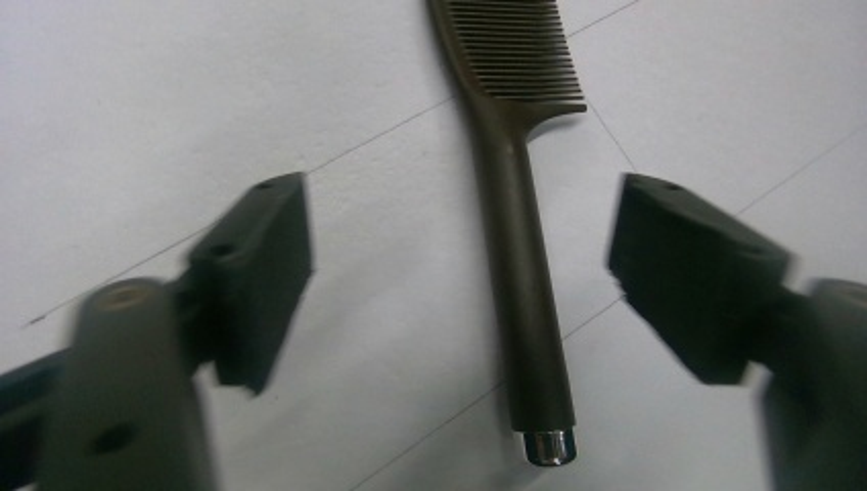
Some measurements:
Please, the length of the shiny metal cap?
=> 1.5 centimetres
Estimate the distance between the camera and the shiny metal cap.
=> 12.9 centimetres
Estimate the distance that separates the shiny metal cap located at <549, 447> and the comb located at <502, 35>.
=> 14.2 centimetres
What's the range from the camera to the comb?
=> 16.4 centimetres
